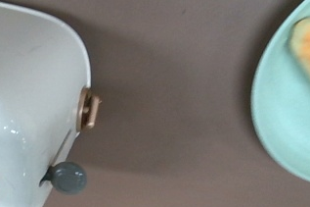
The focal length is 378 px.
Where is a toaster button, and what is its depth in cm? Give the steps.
Pixel: (68, 177)
Endpoints: (49, 167), (84, 186)
Size in the image = sqrt((84 - 49)^2 + (186 - 167)^2) = 40 px
Physical size ≈ 2.6 cm
Depth = focal length * physical size / size in the image = 378 * 2.6 / 40 = 24.6 cm
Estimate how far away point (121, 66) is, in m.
0.343
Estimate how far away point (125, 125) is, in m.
0.376
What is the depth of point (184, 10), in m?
0.307
